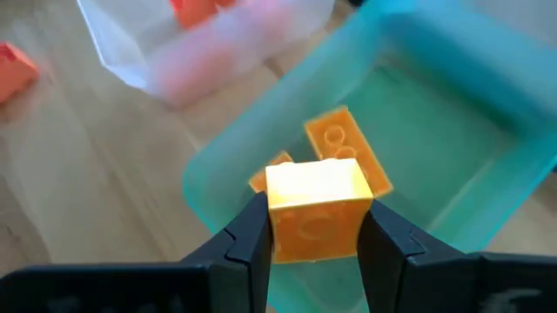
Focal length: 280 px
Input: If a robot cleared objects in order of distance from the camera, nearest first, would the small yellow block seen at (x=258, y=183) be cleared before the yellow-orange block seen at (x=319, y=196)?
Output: No.
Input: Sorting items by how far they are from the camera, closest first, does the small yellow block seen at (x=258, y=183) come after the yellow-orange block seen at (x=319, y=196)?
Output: Yes.
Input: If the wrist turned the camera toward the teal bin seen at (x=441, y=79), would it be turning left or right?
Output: Right.
